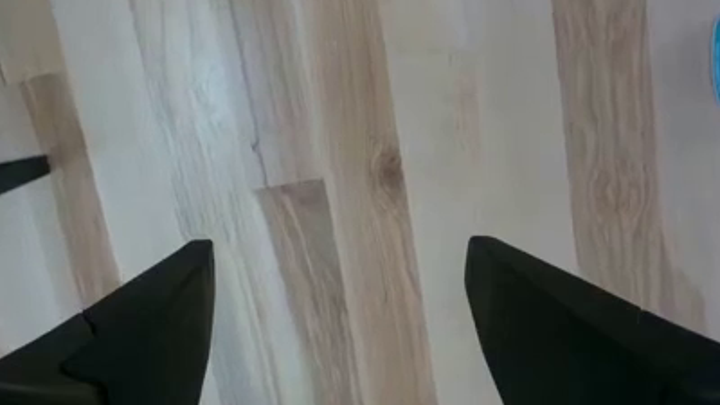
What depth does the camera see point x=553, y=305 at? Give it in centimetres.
8.2 centimetres.

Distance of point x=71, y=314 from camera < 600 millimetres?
Yes.

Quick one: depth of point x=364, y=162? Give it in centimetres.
32.8 centimetres.

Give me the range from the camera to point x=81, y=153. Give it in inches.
12.5 inches.

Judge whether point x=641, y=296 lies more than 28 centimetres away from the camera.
Yes.

